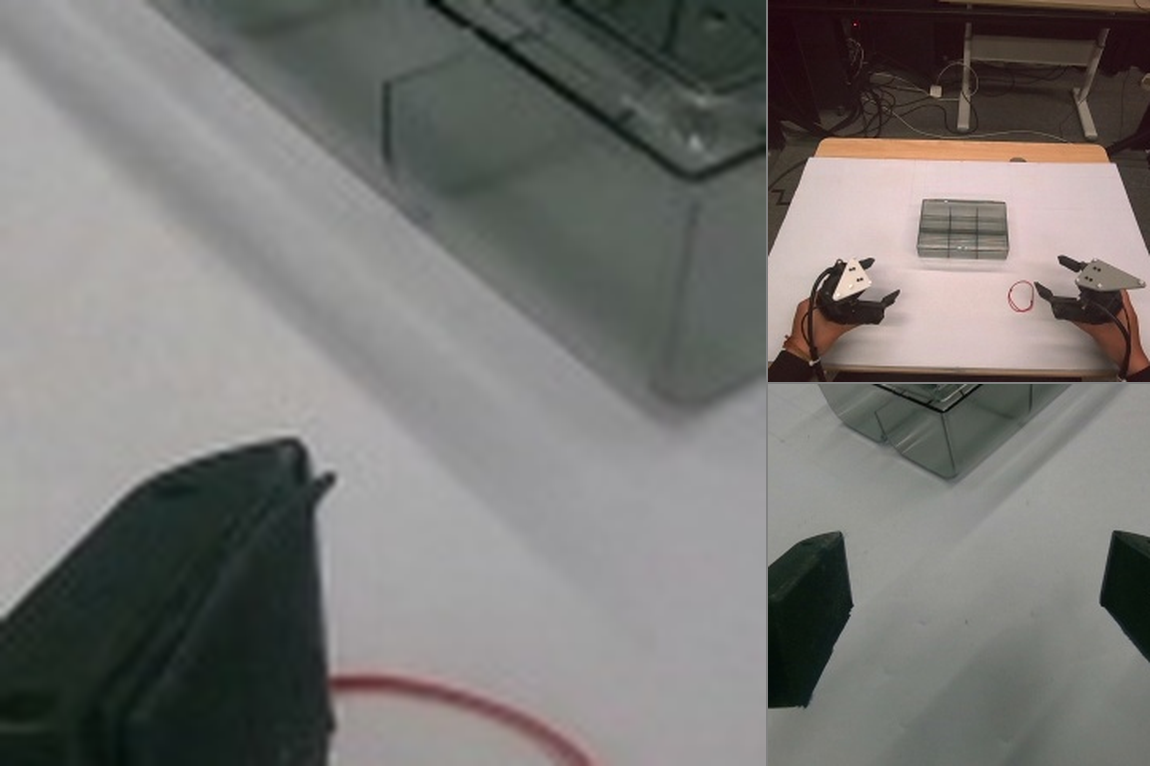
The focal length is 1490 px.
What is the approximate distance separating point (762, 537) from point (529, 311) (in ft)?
0.170

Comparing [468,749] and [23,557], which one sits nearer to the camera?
[468,749]

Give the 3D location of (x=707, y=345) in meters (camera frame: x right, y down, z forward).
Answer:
(0.045, -0.005, 0.200)

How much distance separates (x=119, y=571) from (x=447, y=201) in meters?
0.152

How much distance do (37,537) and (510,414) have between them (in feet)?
0.211

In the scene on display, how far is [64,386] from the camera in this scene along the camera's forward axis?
0.217 m

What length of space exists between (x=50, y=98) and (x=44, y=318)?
2.26 inches

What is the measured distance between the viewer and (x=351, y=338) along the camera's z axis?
224 millimetres

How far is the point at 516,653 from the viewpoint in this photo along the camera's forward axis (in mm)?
182

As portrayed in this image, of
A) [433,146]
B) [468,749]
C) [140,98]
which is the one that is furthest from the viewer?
[140,98]

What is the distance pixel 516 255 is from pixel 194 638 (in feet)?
0.483

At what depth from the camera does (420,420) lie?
0.212 m

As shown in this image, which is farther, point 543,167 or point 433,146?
point 433,146

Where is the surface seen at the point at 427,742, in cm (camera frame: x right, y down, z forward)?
(0.5, 4.2, 17.2)

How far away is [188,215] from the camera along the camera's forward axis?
24.6cm

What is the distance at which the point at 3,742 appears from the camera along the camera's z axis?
69mm

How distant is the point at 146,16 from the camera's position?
0.954 feet

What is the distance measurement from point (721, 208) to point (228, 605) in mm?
113

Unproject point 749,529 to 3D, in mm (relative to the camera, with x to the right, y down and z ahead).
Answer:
(50, 20, 196)

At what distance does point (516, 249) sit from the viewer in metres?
0.220

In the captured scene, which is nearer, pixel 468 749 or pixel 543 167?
pixel 468 749

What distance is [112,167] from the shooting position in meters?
0.255

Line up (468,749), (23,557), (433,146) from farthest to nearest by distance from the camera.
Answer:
(433,146)
(23,557)
(468,749)
